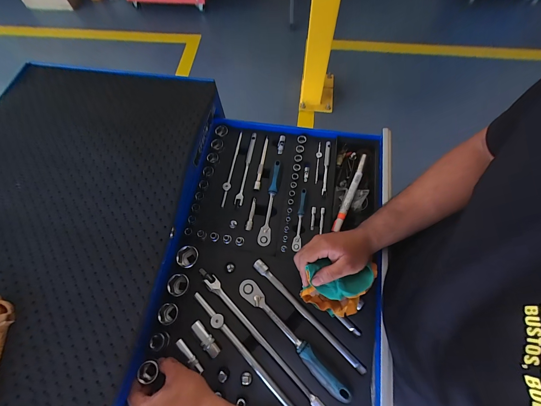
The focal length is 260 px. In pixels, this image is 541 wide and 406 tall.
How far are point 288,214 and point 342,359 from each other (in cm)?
26.6

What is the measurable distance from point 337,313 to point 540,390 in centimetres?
28.8

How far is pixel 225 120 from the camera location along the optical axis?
594 mm

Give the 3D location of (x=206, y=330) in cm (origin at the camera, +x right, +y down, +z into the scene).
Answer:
(-11.0, 22.1, 44.4)

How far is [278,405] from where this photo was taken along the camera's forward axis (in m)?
0.40

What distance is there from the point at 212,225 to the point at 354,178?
0.31m

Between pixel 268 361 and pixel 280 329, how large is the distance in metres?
0.05

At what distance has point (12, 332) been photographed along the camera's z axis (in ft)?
1.25

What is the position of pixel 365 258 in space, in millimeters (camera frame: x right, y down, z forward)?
(153, 89, 412)

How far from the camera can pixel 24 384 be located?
0.36 metres

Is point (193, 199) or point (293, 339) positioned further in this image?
point (193, 199)

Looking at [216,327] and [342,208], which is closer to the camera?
[216,327]

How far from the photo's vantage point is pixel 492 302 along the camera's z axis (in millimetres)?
211

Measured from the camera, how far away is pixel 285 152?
1.887 feet

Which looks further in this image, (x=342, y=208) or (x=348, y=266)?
(x=342, y=208)

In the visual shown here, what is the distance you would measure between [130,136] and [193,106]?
0.442 feet

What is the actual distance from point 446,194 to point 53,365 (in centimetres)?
62.9

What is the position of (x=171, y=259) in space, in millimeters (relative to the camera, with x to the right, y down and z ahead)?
(-184, 106, 477)

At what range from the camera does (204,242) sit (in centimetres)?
49.9

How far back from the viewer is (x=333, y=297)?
0.40 metres

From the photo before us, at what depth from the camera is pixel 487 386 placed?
0.662ft
